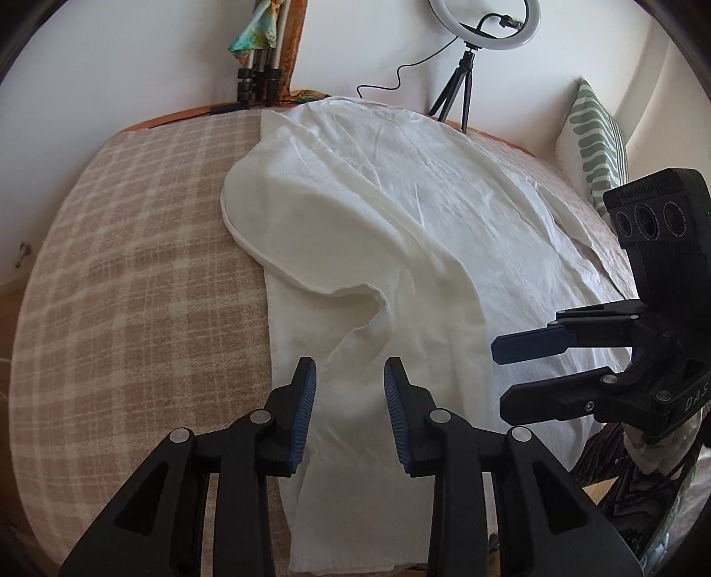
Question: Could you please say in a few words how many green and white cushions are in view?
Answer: One cushion

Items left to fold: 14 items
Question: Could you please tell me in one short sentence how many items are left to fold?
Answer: There are 14 items left to fold.

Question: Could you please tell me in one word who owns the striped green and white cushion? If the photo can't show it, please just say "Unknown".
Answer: Unknown

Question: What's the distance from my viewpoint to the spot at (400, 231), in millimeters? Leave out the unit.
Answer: 159

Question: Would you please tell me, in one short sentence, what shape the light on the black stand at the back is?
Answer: The light is shaped like a ring.

